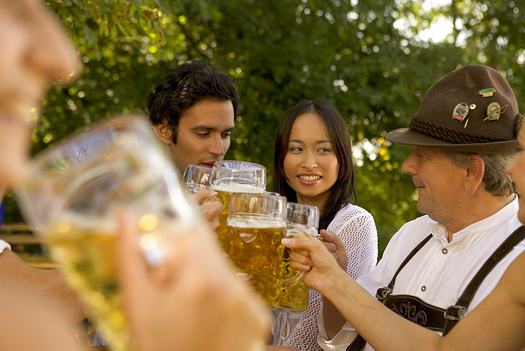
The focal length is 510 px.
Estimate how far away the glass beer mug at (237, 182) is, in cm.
186.1
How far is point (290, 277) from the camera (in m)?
1.782
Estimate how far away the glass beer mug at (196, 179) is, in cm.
211.2
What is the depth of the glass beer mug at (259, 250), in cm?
159.3
